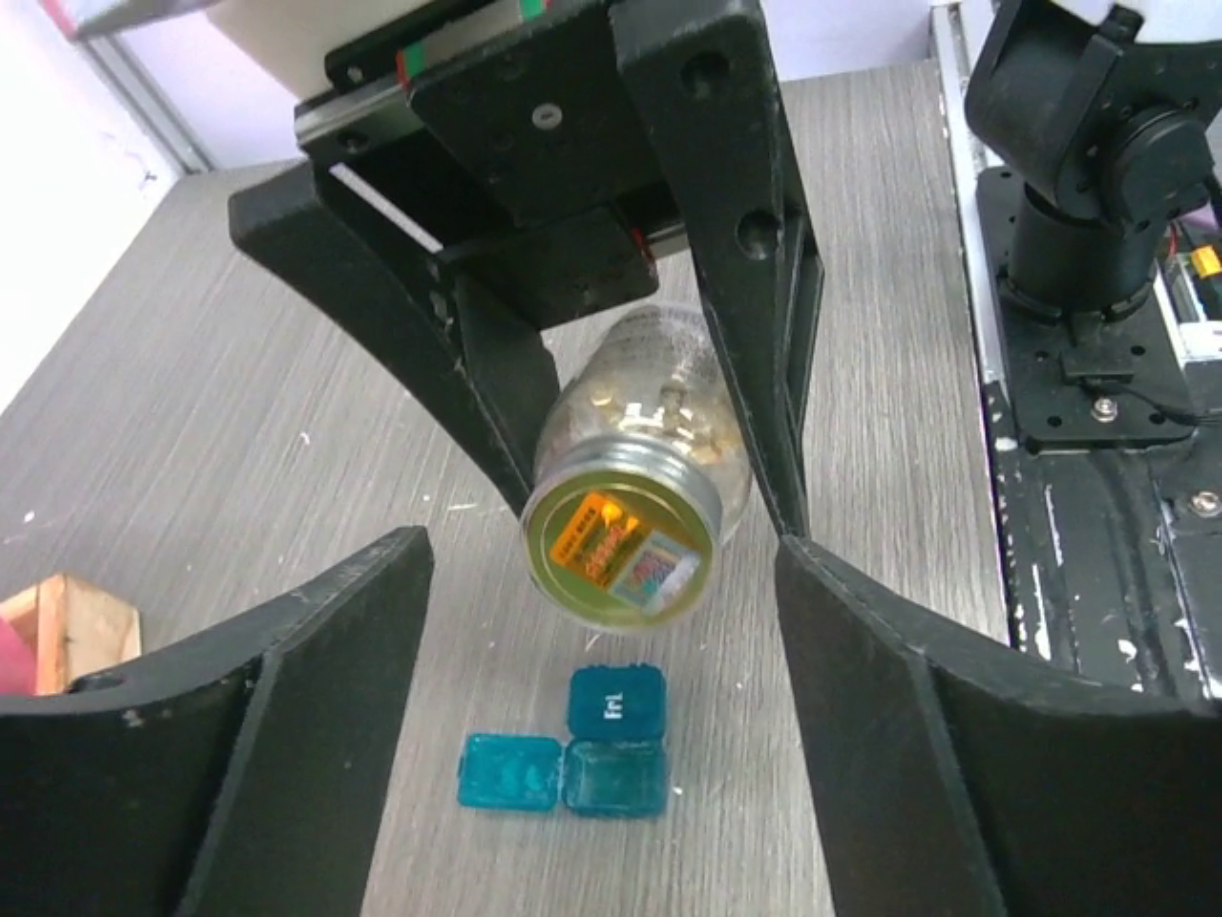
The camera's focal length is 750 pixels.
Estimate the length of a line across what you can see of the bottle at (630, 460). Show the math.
Actual size ≈ 4.8 cm
Edge pixels: (548, 418), (740, 516)
Size in the image = √((740 − 548)² + (516 − 418)²) = 216 px
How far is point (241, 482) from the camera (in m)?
0.468
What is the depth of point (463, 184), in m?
0.164
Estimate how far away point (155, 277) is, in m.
0.640
